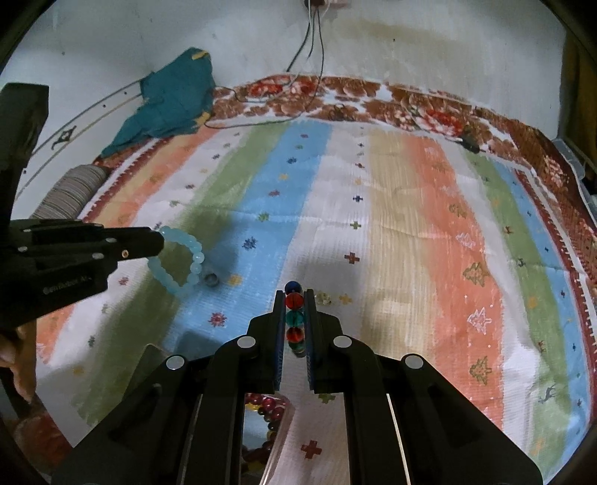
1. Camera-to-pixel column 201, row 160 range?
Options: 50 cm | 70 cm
50 cm
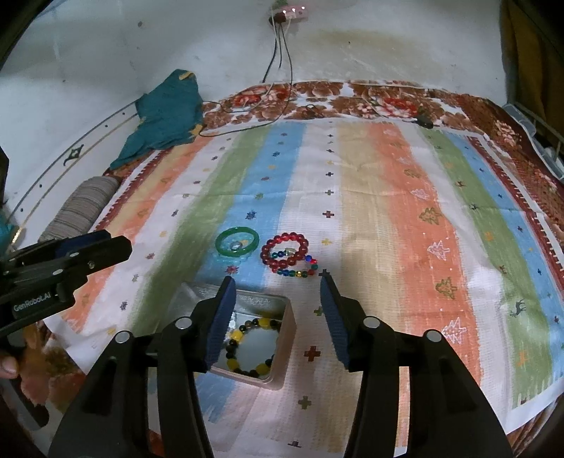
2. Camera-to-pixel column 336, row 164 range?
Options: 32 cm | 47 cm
47 cm
